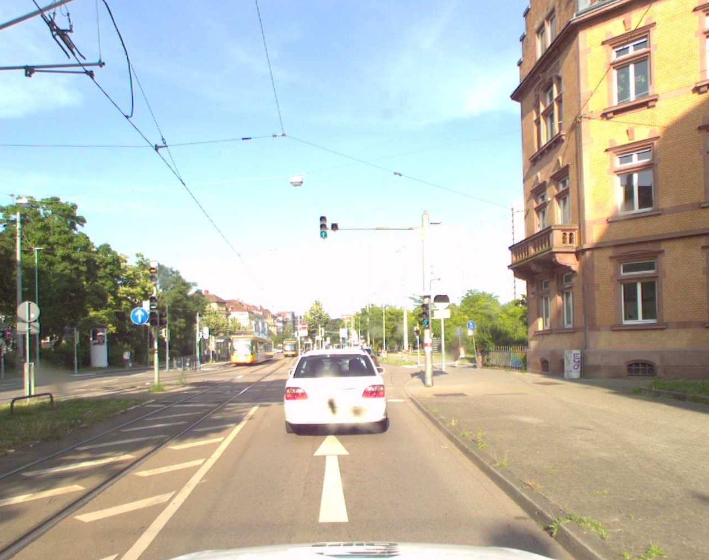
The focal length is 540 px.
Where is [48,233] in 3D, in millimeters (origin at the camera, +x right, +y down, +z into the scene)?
(-21824, -3171, 38480)

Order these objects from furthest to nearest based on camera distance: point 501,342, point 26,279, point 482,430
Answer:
point 26,279 → point 501,342 → point 482,430

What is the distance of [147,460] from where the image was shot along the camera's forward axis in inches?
286

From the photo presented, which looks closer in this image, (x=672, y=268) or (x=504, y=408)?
(x=504, y=408)

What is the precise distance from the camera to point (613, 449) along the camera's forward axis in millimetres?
6714

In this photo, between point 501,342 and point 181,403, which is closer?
point 181,403

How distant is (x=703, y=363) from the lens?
16.8m

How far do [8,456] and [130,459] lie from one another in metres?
2.01

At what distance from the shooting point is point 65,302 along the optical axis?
127 ft

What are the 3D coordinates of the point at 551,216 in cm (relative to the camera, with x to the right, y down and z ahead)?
(793, -244, 2236)

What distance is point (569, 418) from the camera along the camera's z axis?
9.39 meters

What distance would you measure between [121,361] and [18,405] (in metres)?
40.1

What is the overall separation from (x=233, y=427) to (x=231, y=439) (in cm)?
130

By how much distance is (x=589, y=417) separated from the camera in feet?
31.5

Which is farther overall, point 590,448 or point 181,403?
point 181,403

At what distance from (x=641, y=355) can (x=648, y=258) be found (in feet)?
10.5

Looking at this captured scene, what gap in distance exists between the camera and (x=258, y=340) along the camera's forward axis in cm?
5300

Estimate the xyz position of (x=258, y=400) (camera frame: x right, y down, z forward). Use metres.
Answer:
(-2.87, 3.54, 15.58)

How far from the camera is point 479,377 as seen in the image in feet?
73.3

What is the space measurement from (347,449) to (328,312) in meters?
49.6

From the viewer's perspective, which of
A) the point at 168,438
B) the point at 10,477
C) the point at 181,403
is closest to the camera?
the point at 10,477

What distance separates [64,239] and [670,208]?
117ft

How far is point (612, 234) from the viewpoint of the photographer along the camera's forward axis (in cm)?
1898
